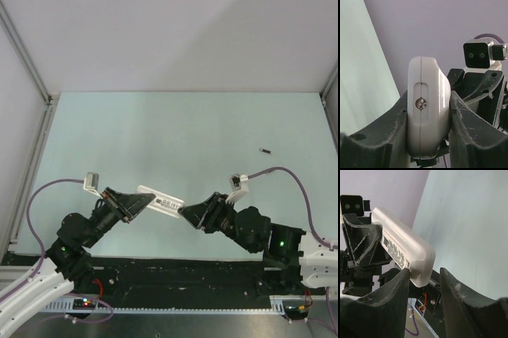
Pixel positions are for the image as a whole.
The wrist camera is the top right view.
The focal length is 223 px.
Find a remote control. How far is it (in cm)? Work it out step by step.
Location: (428, 84)
Edge pixels: (428, 158), (429, 57)
Size in pixels = √((429 - 428)² + (158 - 57)²) = 101 px
Actual size ≈ 4.9 cm
Distance = focal length × actual size / size in pixels = 223 × 4.9 / 101 = 10.8 cm
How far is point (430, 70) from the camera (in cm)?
11.0
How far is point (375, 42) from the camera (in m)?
0.775
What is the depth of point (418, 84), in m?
0.109
